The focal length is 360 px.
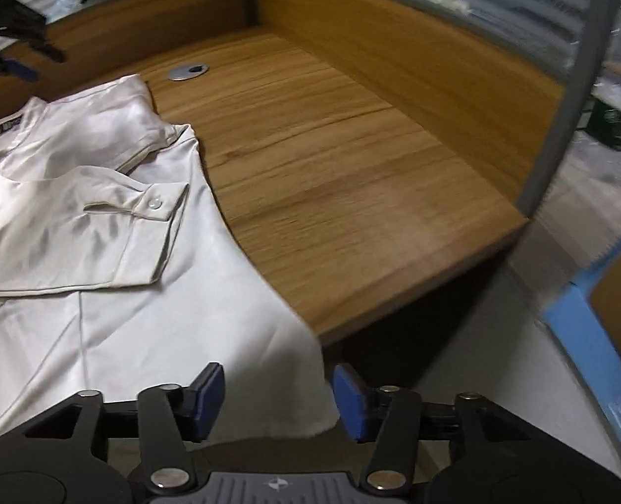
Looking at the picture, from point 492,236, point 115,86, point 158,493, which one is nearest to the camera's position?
point 158,493

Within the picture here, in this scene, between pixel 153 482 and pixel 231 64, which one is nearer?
pixel 153 482

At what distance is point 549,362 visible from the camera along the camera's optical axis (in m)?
0.369

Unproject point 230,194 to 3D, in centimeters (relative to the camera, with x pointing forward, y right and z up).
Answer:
(30.9, -6.8, 5.0)

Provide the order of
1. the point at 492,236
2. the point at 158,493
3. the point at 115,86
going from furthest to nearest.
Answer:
1. the point at 115,86
2. the point at 492,236
3. the point at 158,493

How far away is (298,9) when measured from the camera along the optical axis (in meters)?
0.469

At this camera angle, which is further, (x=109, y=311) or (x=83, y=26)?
(x=83, y=26)

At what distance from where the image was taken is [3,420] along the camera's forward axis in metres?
0.173

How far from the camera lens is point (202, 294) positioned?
9.53 inches

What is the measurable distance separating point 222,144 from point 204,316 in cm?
19.8

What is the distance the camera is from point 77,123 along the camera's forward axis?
397 mm

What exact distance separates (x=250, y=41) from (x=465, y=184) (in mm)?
441

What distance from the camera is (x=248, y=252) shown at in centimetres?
27.0

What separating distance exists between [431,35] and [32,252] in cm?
42.0

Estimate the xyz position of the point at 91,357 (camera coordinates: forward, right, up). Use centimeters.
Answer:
(21.1, -14.7, -7.0)

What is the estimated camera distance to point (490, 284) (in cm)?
43.1

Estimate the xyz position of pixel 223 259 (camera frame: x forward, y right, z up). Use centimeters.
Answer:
(25.6, -6.1, -0.5)

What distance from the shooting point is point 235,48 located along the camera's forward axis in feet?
1.728

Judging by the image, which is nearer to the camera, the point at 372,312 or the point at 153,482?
the point at 153,482

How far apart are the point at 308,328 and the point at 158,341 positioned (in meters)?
0.099

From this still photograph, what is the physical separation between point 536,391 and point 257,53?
0.619 metres

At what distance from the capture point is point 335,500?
49 millimetres

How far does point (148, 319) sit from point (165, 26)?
0.563 meters
